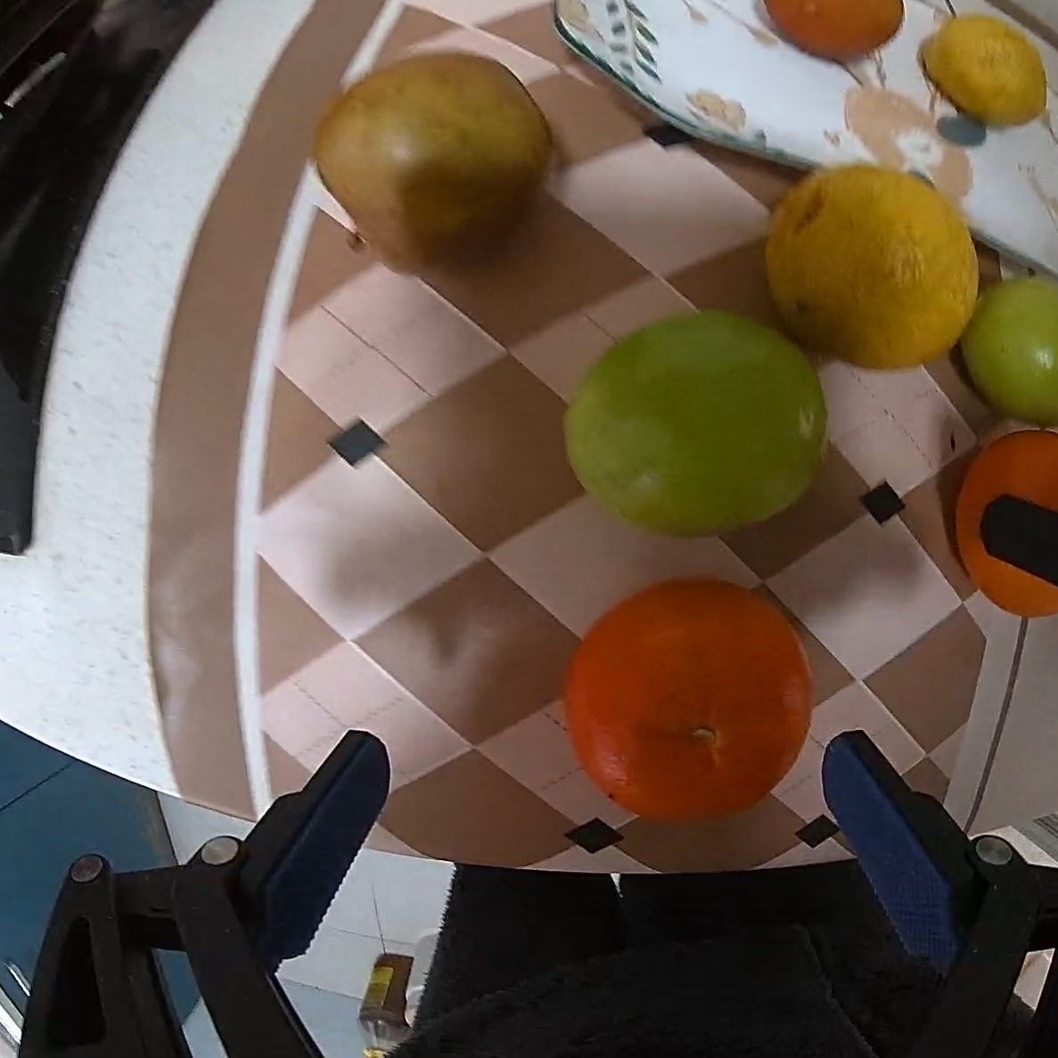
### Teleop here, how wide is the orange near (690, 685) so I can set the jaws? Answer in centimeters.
6.0 cm.

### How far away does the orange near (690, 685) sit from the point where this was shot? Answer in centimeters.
11.7 cm.

